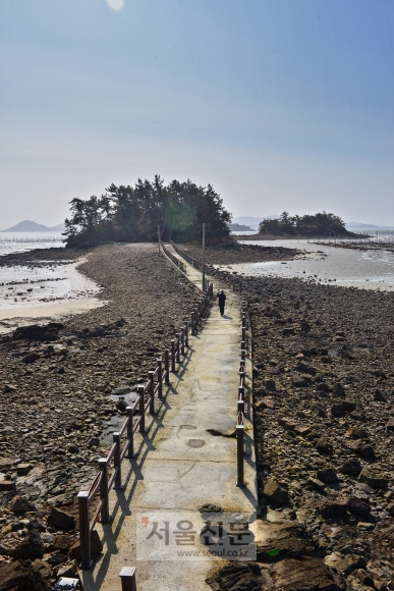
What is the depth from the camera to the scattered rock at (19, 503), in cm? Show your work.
Opposite edges: (9, 506), (31, 506)
Physical size across the line of sight ≈ 34.7 cm
Size in the image = 31 - 9 = 22 px
Focal length ≈ 500 px
Distance from the camera = focal length * physical size / size in the image = 500 * 34.7 / 22 = 788.6 cm
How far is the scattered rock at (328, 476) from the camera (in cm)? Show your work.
Opposite edges: (316, 476), (337, 476)
Physical size across the line of sight ≈ 36.8 cm
Size in the image = 337 - 316 = 21 px
Distance from the camera = focal length * physical size / size in the image = 500 * 36.8 / 21 = 876.2 cm
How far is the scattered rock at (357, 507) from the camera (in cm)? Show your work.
Opposite edges: (347, 508), (370, 508)
Physical size across the line of sight ≈ 34.9 cm
Size in the image = 370 - 347 = 23 px
Distance from the camera = focal length * physical size / size in the image = 500 * 34.9 / 23 = 758.7 cm
